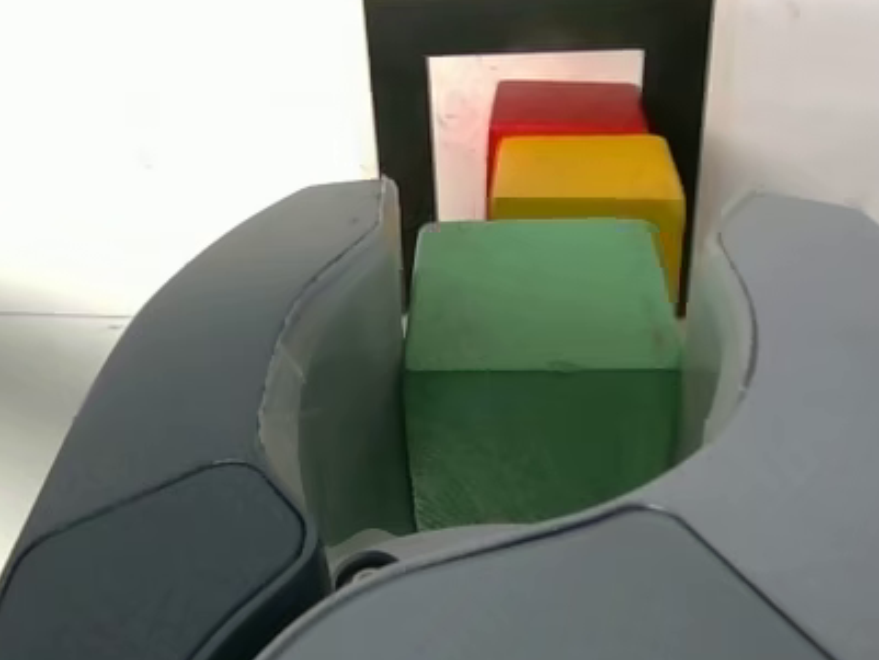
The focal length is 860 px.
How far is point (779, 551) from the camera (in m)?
0.058
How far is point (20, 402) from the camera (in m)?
0.344
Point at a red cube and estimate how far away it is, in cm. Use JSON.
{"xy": [529, 108], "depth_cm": 22.8}
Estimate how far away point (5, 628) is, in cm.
6.4
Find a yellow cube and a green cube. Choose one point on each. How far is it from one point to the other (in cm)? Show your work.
Yellow cube: at (549, 178), depth ≈ 19.1 cm
Green cube: at (544, 332), depth ≈ 12.5 cm
Offset across the image ≈ 3.2 cm
Depth offset = 19.1 - 12.5 = 6.6 cm
Total distance = √(offset across the image² + depth offset²) = √(3.2² + 6.6²) = 7.3 cm
